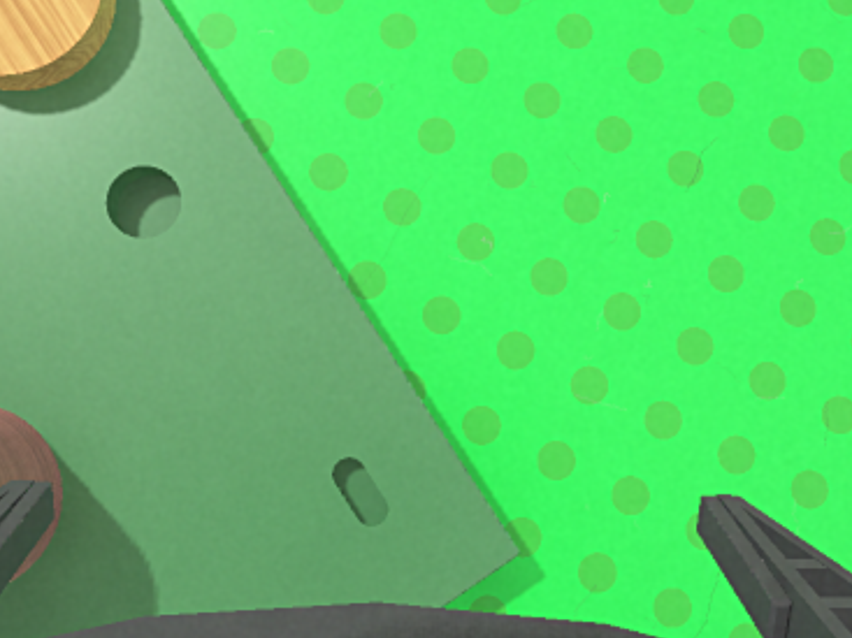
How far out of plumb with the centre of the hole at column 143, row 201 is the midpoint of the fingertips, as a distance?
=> ~7.8 cm
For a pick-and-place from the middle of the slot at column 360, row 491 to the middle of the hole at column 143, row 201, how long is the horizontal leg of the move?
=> ~8.2 cm
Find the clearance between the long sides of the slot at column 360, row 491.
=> ~0.7 cm
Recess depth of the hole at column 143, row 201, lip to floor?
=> ~0.9 cm
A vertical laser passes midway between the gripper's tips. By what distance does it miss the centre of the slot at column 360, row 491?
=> ~0.8 cm
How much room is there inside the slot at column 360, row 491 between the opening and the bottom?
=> ~0.5 cm
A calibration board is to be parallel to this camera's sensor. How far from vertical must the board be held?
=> ~84°
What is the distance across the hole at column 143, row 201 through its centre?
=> ~1.7 cm
